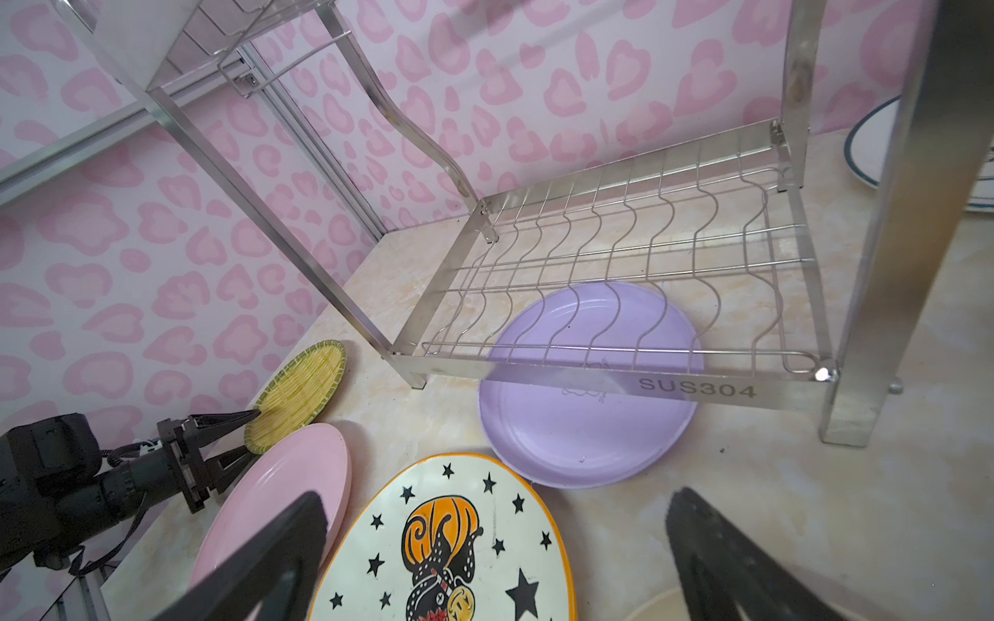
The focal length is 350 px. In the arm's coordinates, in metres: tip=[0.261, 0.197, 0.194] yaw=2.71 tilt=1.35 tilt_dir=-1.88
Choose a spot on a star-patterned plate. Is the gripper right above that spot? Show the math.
Star-patterned plate: pixel (446, 548)
Going straight down, the gripper lands: below the picture
Offset right in the picture ≈ -0.131 m
Offset up in the picture ≈ 0.054 m
Picture right, in the arm's axes = (cos(yaw), sin(yaw)) = (cos(2.71), sin(2.71)) = (-0.908, 0.418)
Picture up, in the arm's axes = (-sin(yaw), cos(yaw)) = (-0.418, -0.908)
Move = offset right × picture right + offset up × picture up = -0.131 × (-0.908, 0.418) + 0.054 × (-0.418, -0.908) = (0.096, -0.104) m
Target = tip + move = (0.261, 0.197) + (0.096, -0.104) = (0.357, 0.093) m
Distance to move = √(0.096² + (-0.104)²) = 0.142 m
Lined up (within 0.02 m)? 0.142 ≥ 0.02, so no
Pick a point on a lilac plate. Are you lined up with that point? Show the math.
Lilac plate: pixel (586, 429)
Going straight down, the gripper lands: below the picture
Offset right in the picture ≈ -0.004 m
Offset up in the picture ≈ 0.120 m
Picture right, in the arm's axes = (cos(yaw), sin(yaw)) = (cos(2.71), sin(2.71)) = (-0.908, 0.418)
Picture up, in the arm's axes = (-sin(yaw), cos(yaw)) = (-0.418, -0.908)
Move = offset right × picture right + offset up × picture up = -0.004 × (-0.908, 0.418) + 0.120 × (-0.418, -0.908) = (-0.047, -0.111) m
Target = tip + move = (0.261, 0.197) + (-0.047, -0.111) = (0.214, 0.086) m
Distance to move = √((-0.047)² + (-0.111)²) = 0.121 m
Lined up (within 0.02 m)? 0.121 ≥ 0.02, so no
